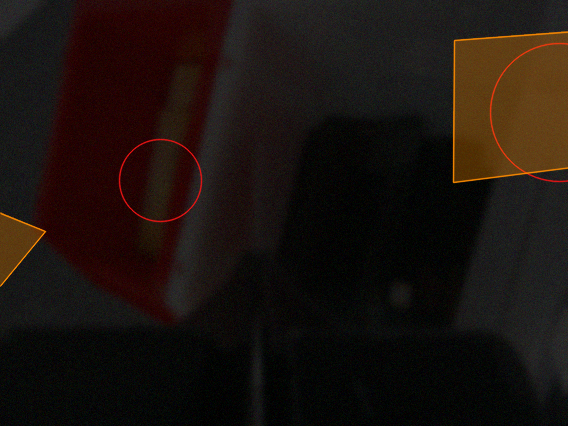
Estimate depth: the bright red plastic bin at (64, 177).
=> ~22.7 centimetres
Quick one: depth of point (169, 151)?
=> ~26.6 centimetres
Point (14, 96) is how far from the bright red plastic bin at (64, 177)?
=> ~25.9 centimetres
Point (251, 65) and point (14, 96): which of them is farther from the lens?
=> Point (14, 96)
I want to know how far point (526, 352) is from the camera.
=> ~10.2 centimetres
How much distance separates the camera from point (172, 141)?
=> ~26.5 centimetres
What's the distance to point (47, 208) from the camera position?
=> ~22.3 centimetres
